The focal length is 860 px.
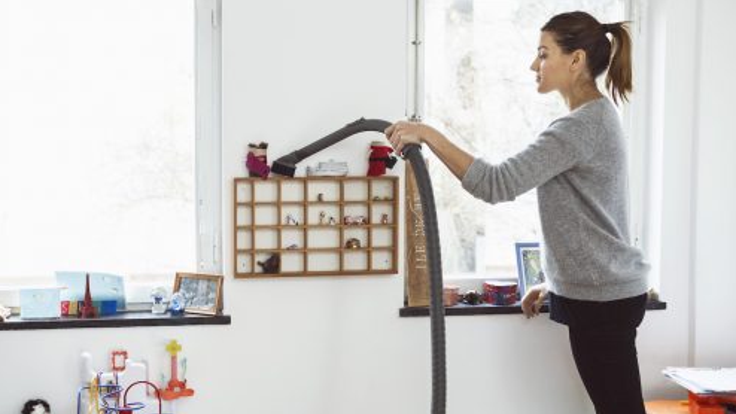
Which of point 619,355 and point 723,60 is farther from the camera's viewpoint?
point 723,60

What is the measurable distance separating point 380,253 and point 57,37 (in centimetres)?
112

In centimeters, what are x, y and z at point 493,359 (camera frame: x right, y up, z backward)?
(38, -47, -262)

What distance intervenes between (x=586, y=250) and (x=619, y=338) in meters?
0.24

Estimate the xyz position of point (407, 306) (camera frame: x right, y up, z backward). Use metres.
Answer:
(0.12, -0.30, -2.57)

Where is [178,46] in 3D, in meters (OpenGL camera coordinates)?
(-0.56, 0.47, -2.52)

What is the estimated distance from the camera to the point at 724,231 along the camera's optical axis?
2708 millimetres

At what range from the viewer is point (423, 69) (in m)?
2.64

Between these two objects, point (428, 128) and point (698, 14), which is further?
point (698, 14)

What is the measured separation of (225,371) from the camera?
8.12 feet

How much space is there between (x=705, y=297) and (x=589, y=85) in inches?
38.2

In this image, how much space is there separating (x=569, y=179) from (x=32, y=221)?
4.98 ft

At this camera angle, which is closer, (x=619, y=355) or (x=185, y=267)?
(x=619, y=355)

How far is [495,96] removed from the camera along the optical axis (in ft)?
8.91

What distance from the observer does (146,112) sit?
2.52 meters

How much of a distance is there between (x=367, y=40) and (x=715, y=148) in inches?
45.2

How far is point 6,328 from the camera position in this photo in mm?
2365

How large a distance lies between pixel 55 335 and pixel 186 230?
47cm

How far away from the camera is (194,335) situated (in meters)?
2.44

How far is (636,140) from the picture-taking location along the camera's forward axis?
276cm

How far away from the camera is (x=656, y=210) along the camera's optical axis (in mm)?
2706
